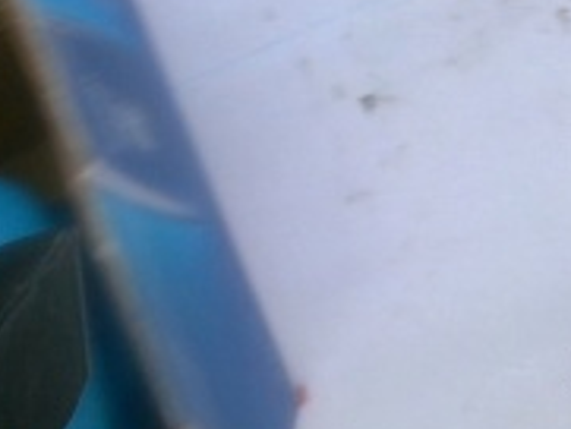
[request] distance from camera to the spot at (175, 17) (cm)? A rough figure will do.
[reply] Roughly 31 centimetres.
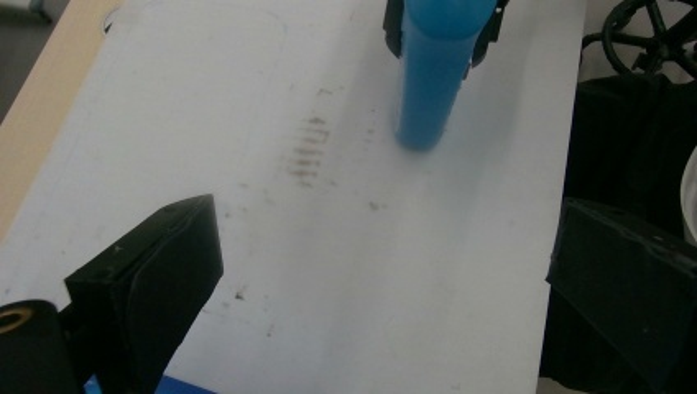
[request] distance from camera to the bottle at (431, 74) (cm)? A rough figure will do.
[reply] Roughly 23 centimetres.
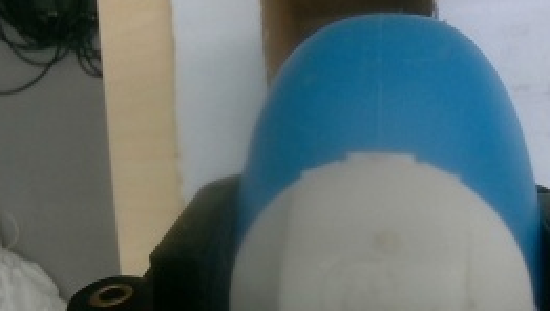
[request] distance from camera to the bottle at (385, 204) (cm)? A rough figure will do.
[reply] Roughly 6 centimetres.
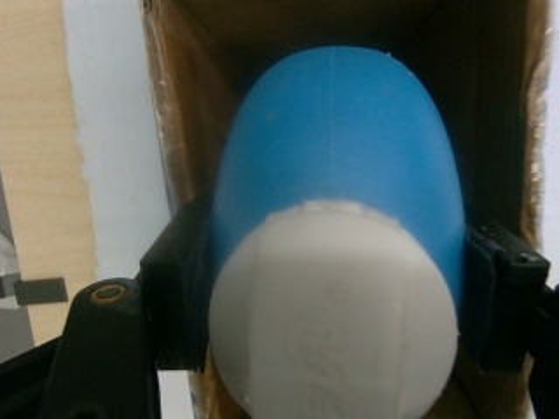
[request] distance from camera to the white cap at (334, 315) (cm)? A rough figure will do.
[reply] Roughly 6 centimetres.
